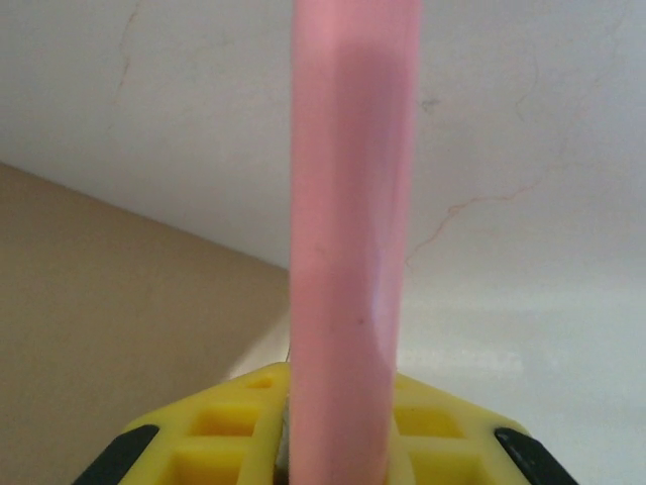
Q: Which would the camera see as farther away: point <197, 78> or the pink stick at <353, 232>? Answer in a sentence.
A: Of point <197, 78> and the pink stick at <353, 232>, the one with the larger depth is point <197, 78>.
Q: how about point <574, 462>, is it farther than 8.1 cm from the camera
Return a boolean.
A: True
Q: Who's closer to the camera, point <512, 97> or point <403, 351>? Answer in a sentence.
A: Of point <403, 351> and point <512, 97>, the one nearer the lens is point <512, 97>.
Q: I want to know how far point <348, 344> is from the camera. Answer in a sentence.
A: Relative to the camera, point <348, 344> sits at a depth of 4.8 cm.
